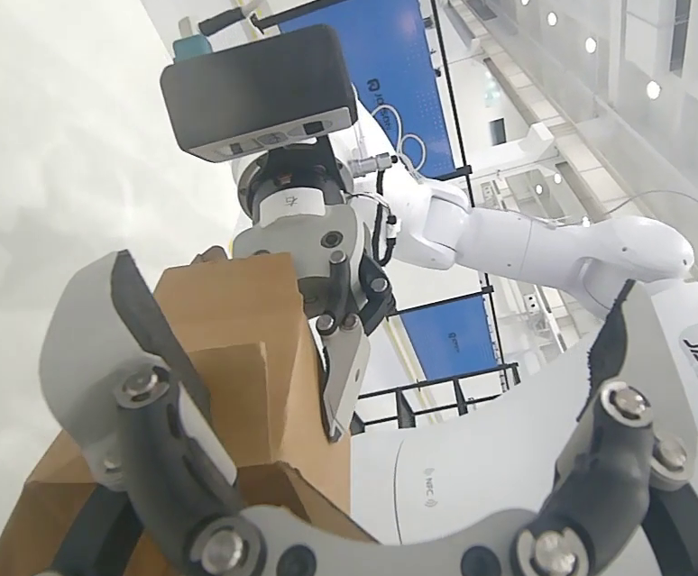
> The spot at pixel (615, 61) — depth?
476.4 cm.
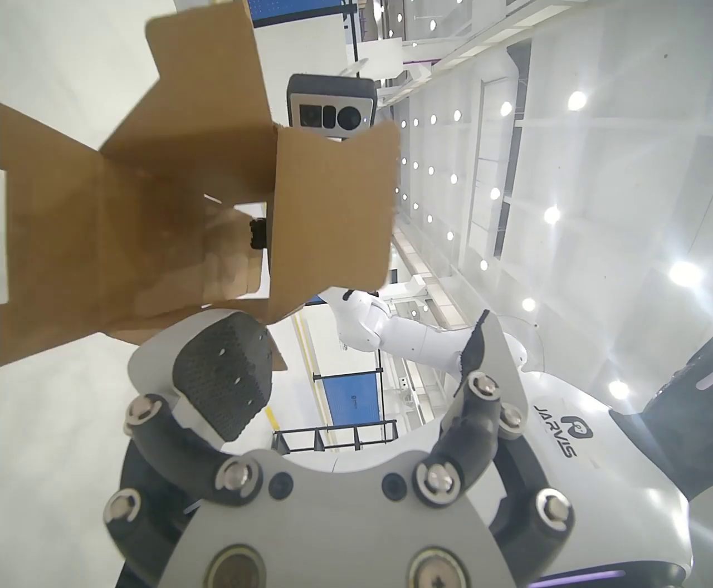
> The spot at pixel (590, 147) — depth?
319.3 cm.
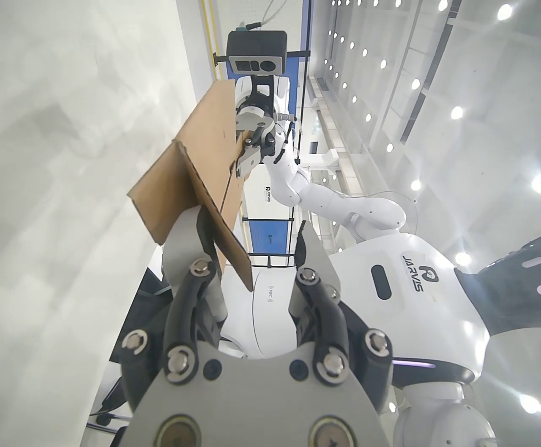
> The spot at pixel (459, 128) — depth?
323.7 cm.
